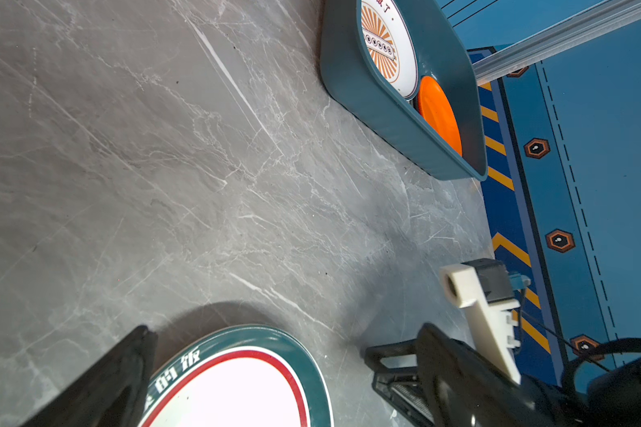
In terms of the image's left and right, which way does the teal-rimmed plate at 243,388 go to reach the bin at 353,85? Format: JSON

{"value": "right"}

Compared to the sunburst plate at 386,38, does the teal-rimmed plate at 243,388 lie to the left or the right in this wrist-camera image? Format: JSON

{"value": "left"}

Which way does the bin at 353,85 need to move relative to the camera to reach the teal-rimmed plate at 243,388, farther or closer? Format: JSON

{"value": "closer"}

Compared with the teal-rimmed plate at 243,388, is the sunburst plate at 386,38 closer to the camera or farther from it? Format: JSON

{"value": "farther"}

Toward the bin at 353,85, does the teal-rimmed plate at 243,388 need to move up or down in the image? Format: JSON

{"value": "up"}

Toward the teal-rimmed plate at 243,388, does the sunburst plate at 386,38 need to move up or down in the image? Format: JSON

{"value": "down"}

